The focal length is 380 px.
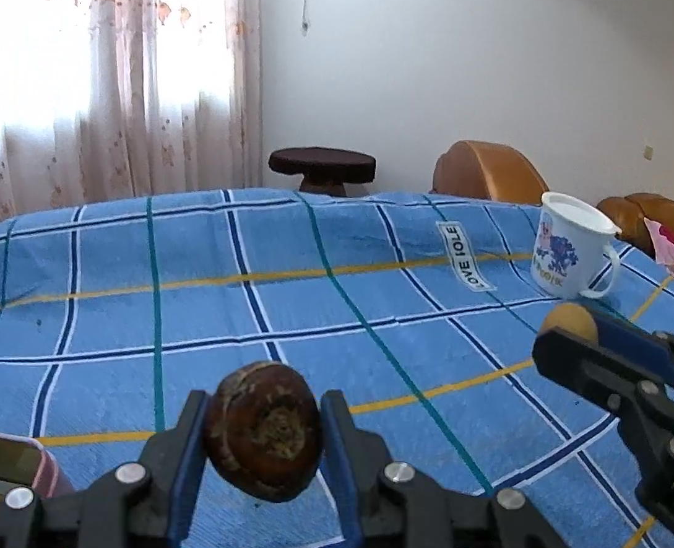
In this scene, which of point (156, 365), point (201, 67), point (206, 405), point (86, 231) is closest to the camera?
point (206, 405)

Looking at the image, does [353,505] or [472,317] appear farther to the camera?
[472,317]

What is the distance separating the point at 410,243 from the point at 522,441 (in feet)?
0.762

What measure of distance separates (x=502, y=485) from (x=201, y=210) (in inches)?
12.95

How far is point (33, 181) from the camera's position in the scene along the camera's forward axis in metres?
0.841

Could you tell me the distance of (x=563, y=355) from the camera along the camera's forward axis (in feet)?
0.373

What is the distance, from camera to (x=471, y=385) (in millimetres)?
238

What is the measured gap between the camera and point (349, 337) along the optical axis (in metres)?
0.272

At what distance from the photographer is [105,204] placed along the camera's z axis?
12.92 inches

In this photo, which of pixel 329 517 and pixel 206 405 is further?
pixel 329 517

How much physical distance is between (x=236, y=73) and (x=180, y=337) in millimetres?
2107

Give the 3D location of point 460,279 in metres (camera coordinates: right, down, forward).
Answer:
(0.130, 0.004, 0.383)

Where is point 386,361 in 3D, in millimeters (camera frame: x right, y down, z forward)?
(35, 59, 253)

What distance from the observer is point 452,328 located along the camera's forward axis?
29.8cm

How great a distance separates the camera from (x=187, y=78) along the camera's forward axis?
1.559 meters

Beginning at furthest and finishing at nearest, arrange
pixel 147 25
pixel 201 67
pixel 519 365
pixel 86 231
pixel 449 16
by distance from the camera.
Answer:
pixel 449 16, pixel 201 67, pixel 147 25, pixel 86 231, pixel 519 365

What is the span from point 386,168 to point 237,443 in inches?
97.95

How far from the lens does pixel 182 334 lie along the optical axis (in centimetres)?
25.1

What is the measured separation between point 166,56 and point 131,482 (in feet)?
5.737

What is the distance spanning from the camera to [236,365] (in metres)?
0.231

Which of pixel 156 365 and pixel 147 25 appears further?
pixel 147 25

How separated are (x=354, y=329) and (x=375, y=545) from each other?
22.2 cm

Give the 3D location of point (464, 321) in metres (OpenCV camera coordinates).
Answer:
(0.110, 0.038, 0.310)
